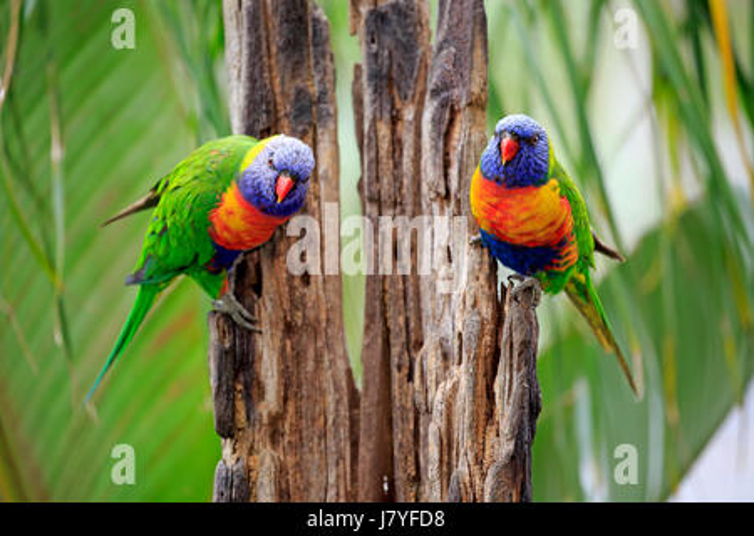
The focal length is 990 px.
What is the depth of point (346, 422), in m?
0.80
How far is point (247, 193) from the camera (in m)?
0.77
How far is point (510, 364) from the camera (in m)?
0.70
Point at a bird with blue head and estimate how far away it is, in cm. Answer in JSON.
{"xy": [540, 221], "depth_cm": 72.6}
